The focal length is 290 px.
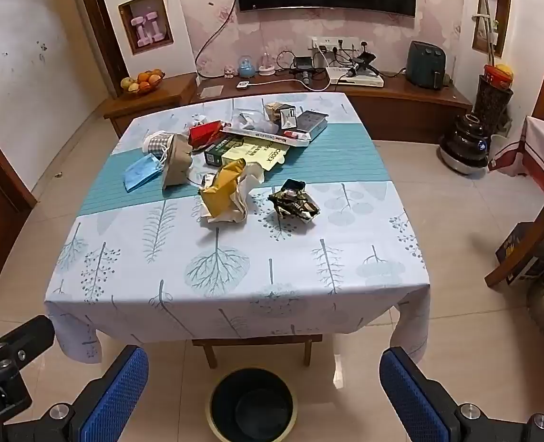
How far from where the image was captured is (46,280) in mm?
1275

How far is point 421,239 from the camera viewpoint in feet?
4.105

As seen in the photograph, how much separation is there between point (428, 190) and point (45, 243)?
92.68 inches

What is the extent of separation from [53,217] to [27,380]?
1163mm

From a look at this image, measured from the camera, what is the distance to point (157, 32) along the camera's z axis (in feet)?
5.135

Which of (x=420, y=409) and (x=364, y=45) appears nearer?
(x=420, y=409)

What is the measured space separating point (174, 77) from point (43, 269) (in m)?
1.468

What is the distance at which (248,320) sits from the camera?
0.447 meters

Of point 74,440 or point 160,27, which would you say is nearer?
point 74,440

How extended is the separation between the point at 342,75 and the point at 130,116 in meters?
1.290

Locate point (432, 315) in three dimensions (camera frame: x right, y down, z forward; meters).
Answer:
(0.638, 0.349, 0.992)

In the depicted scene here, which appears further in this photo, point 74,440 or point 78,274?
point 78,274

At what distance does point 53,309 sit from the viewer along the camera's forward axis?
16.62 inches

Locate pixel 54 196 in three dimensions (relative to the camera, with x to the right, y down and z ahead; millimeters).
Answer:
(-1668, -265, 1822)

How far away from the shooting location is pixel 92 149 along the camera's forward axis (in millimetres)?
2193

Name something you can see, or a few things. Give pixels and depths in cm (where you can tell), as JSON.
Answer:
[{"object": "brown paper bag", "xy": [177, 160], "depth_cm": 52.5}, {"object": "crumpled black-and-gold wrapper", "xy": [293, 204], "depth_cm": 45.6}, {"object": "low wooden stool", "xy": [258, 341]}, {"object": "blue face mask", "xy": [141, 172], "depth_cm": 58.9}, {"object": "round bin", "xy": [251, 408], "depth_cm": 78.7}, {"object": "crumpled yellow wrapper", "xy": [224, 191], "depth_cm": 43.4}]

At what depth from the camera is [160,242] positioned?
474 millimetres

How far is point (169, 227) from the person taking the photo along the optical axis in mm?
496
